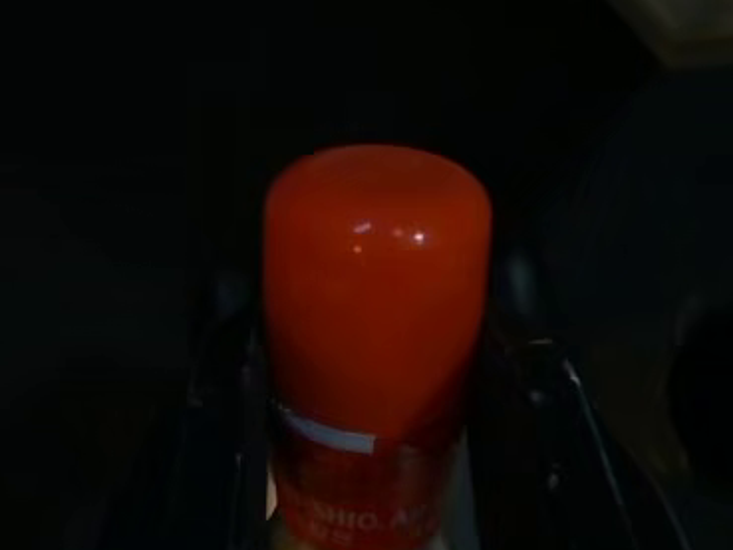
Input: Does the gap between the lens and the red-capped bottle near [374, 310] exceed 5.6 cm? Write 1 for yes and 0 for no.
Output: 1
Input: I want to know how far the spot at [293, 308] is from the camera. Round it. Tell me briefly.
Output: Roughly 9 cm from the viewpoint.
Input: Depth of the spot at [294, 366] from the viewer? Round it. Tell me briefly.
Output: The depth is 9 cm.
Input: i need the depth for the spot at [334, 185]
Round it. Tell me briefly.
Output: Looks like 9 cm.
Input: Distance of the spot at [302, 439] from the lens? Round it. Tell me briefly.
Output: Close to 9 cm.
